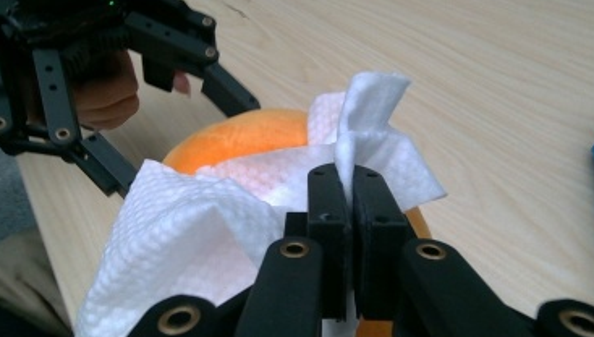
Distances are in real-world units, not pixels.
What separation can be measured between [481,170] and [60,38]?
0.863ft

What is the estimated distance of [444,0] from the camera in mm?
388

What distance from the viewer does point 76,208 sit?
0.847ft

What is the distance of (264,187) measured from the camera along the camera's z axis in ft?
0.365

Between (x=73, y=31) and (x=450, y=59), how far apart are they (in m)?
0.293

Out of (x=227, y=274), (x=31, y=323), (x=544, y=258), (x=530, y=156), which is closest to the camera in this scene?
(x=227, y=274)

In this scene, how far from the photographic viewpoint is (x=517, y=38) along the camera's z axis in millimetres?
331

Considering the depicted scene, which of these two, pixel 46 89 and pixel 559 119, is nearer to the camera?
pixel 46 89

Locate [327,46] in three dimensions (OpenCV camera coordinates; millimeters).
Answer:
(31, -124, 354)

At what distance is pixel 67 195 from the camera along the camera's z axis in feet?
0.874

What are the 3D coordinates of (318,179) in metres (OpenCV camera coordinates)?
(0.006, 0.003, 0.094)

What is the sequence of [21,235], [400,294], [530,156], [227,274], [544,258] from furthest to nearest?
[21,235], [530,156], [544,258], [227,274], [400,294]

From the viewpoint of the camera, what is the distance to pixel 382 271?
0.240 feet

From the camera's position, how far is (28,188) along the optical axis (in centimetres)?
27.5

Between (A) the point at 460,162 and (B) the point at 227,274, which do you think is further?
(A) the point at 460,162

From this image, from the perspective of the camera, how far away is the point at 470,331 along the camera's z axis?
1.90 inches

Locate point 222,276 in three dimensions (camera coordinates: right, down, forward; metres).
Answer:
(-0.019, 0.028, 0.093)

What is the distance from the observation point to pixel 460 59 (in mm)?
319

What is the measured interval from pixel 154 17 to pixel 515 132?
261mm

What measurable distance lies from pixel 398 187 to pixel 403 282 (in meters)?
0.066

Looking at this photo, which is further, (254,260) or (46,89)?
(46,89)

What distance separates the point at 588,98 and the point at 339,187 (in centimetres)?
29.3

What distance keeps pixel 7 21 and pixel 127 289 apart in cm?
16.8
